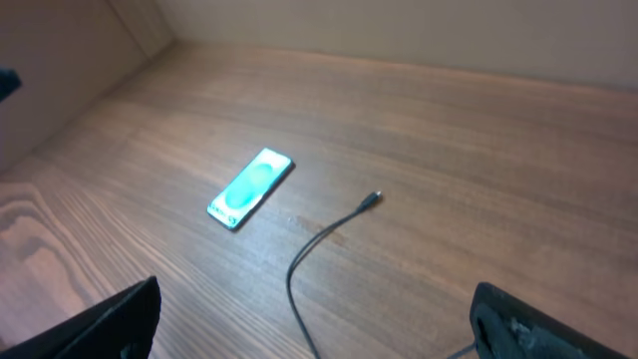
the phone seen at (242, 195) length:
14.3 centimeters
viewer distance to the phone seen at (242, 195):
49.8 centimeters
